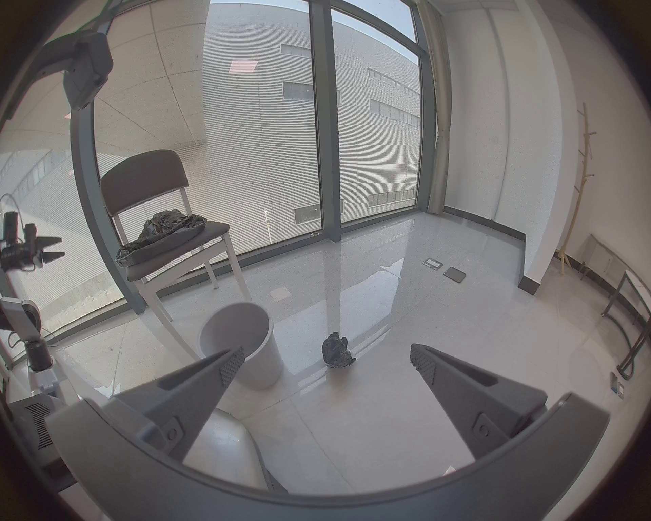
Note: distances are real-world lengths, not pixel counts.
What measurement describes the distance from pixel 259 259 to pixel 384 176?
1.448 meters

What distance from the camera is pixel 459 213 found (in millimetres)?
1925

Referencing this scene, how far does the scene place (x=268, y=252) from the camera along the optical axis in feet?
3.976

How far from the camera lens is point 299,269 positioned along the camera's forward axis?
1099 mm

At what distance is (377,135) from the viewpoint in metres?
1.392

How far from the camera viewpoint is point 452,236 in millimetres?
1444

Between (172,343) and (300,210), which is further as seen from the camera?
(300,210)

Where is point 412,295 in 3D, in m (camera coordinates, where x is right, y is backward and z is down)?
(0.449, -0.847, 0.177)

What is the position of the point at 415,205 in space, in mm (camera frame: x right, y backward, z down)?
(1206, -2146, -754)

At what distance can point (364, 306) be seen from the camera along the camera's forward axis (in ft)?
2.672

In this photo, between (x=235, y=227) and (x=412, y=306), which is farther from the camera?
(x=235, y=227)

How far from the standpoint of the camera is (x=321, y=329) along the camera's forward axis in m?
0.712

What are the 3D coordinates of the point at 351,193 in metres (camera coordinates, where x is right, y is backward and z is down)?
(0.226, -1.493, -0.603)

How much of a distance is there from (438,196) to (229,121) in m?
2.255

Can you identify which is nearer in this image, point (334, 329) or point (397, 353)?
point (397, 353)

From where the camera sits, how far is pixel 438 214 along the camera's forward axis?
1.966 metres

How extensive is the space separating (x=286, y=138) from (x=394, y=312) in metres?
1.240

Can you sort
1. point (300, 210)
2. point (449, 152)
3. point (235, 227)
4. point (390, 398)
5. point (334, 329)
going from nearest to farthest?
point (390, 398) < point (334, 329) < point (235, 227) < point (300, 210) < point (449, 152)

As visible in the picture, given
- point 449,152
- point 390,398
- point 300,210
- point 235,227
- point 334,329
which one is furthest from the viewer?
point 449,152

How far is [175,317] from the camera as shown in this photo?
0.746 m

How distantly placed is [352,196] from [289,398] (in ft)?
4.945

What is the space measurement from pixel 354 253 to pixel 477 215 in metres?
1.862

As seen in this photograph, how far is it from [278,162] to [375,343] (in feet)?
3.901
